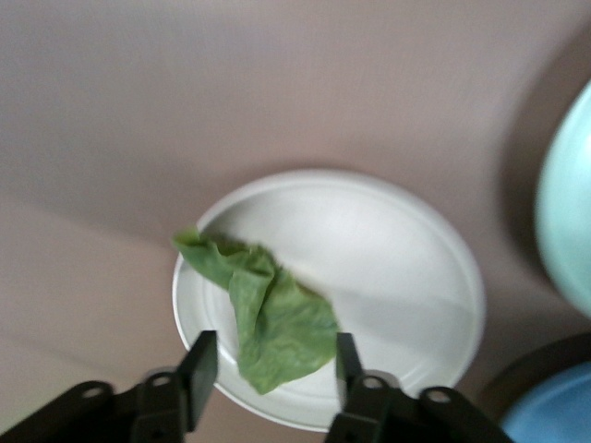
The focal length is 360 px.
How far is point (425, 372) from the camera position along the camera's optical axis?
241mm

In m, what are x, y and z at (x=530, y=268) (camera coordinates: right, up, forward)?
(0.145, -0.027, 0.222)

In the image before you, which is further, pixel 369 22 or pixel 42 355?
pixel 42 355

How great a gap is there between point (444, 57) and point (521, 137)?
62mm

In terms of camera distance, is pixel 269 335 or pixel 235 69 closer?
pixel 235 69

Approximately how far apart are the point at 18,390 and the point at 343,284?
337 millimetres

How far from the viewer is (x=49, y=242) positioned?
0.882 ft

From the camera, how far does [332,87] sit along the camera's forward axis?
0.20m

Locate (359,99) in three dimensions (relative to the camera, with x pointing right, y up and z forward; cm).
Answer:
(3.4, 7.1, 20.0)

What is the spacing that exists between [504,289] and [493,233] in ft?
0.14

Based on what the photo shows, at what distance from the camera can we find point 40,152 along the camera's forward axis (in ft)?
0.79

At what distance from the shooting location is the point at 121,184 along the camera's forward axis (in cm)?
24.2

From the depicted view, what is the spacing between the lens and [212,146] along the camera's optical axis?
0.22 m

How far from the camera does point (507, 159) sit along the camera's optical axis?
201 mm

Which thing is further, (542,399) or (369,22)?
(542,399)

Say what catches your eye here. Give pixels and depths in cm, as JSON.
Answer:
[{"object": "beige plate", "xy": [406, 277], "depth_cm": 22.5}]

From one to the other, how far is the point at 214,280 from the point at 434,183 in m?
0.15

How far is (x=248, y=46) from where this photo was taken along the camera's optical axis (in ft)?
0.65
